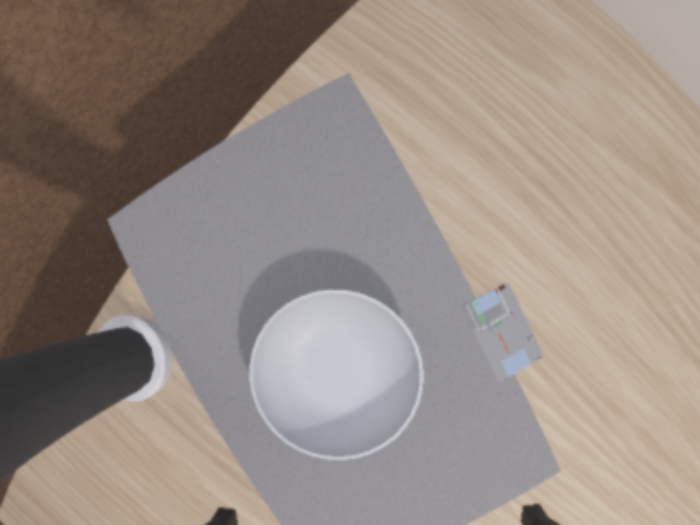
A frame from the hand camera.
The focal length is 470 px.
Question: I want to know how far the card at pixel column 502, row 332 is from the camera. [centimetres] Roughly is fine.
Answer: 44

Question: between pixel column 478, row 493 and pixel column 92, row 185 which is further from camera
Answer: pixel column 92, row 185

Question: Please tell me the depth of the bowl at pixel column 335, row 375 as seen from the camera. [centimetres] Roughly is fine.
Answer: 44

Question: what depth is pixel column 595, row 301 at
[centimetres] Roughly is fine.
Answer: 43

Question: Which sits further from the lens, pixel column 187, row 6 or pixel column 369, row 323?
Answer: pixel column 187, row 6

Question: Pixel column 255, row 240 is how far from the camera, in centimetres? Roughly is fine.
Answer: 45

